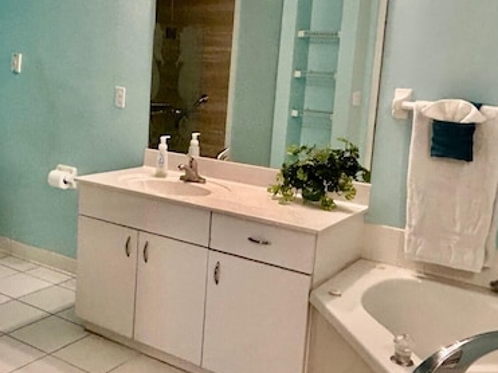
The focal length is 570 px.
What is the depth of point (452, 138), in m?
2.158
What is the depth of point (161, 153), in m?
2.975
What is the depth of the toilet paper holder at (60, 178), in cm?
338.5
